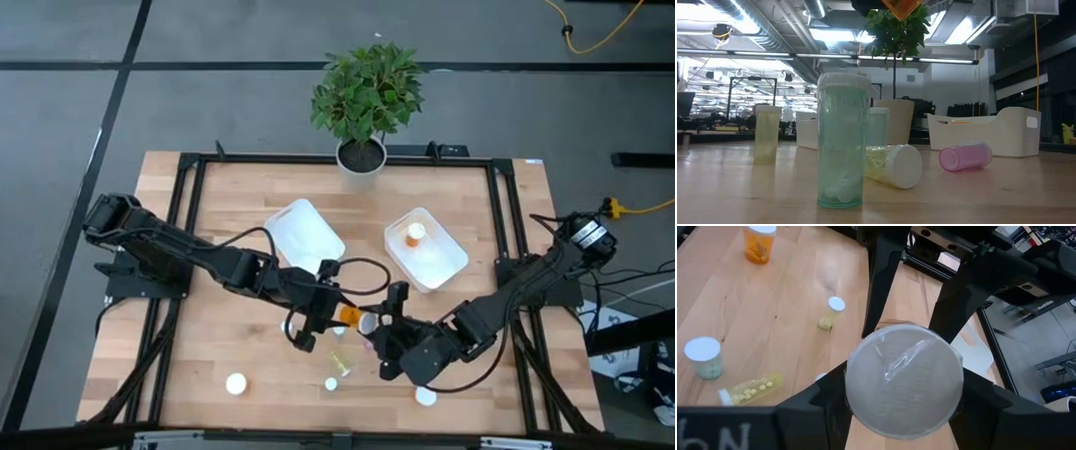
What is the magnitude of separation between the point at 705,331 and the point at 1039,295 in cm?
35.2

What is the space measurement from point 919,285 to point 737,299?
464mm

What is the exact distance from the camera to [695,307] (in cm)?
26.3

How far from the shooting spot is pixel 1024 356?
2510 mm

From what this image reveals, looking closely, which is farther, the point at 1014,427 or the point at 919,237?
the point at 919,237

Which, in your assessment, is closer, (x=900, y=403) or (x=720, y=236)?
(x=900, y=403)

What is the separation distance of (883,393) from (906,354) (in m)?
0.017

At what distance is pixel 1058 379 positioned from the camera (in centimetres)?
262.9

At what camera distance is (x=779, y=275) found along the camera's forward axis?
1.176 feet

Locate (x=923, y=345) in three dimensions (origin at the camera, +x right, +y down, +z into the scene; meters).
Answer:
(0.017, 0.003, 0.075)

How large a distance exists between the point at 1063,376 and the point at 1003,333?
1017 millimetres

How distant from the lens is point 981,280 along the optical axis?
123 millimetres

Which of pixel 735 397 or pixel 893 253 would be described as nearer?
pixel 893 253

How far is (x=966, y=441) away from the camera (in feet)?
0.251

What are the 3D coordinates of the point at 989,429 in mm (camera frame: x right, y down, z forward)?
(36, 29, 64)

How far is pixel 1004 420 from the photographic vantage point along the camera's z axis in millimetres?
58

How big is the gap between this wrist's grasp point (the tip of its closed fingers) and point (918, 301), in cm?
47.5

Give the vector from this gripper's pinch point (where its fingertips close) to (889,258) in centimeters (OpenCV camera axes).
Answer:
(-0.3, -6.5, 0.7)

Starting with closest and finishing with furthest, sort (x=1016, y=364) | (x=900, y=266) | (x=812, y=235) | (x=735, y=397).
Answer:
(x=735, y=397) < (x=812, y=235) < (x=900, y=266) < (x=1016, y=364)

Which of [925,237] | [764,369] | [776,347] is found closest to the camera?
[925,237]

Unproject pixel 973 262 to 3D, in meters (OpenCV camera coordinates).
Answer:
(0.065, -0.052, 0.136)

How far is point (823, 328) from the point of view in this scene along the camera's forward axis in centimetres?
34.9

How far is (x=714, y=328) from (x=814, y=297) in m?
0.161

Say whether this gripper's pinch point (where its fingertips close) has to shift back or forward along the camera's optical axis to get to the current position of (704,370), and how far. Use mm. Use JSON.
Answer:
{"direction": "forward", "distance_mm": 96}

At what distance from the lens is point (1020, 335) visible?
9.060 ft

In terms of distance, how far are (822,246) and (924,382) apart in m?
0.471

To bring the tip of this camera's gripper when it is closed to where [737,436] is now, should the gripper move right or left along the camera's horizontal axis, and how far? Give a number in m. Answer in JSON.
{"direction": "left", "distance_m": 0.034}
